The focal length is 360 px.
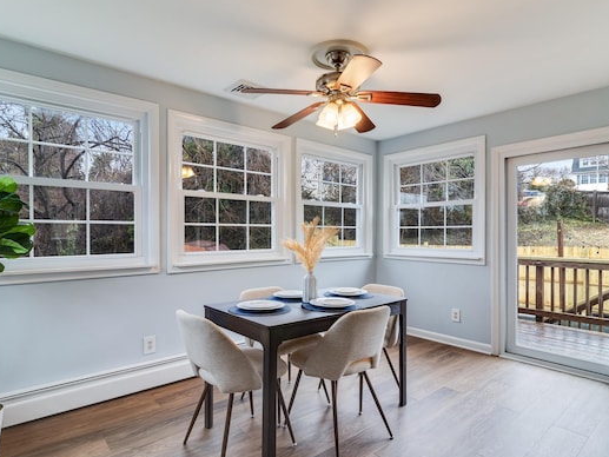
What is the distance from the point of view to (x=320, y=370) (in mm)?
2060

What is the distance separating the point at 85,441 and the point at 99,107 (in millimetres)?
2264

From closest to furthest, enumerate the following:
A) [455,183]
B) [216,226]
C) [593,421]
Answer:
1. [593,421]
2. [216,226]
3. [455,183]

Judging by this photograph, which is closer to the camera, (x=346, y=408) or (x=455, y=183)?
(x=346, y=408)

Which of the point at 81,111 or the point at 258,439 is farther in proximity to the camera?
the point at 81,111

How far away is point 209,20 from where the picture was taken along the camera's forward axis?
214cm

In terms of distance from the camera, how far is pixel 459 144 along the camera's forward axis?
3956 mm

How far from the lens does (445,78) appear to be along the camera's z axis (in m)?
2.86

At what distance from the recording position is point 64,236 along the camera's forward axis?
2624mm

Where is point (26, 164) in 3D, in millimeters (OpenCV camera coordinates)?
(-1898, -436, 2496)

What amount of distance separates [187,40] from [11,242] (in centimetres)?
158

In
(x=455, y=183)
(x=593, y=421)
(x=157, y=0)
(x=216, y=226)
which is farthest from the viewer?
(x=455, y=183)

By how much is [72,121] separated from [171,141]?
0.69 meters

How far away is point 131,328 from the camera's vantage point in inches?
111

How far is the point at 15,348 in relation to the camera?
7.79ft

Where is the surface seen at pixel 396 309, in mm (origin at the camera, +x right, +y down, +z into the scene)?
(652, 574, 2555)

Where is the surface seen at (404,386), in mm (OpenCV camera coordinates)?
(722, 1143, 2583)

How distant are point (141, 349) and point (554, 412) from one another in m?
3.06

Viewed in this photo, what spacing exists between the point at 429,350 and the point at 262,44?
10.7 feet

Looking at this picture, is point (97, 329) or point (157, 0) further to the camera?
point (97, 329)

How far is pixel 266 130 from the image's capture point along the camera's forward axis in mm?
3649

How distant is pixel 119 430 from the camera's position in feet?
7.43

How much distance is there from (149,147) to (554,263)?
12.5 ft
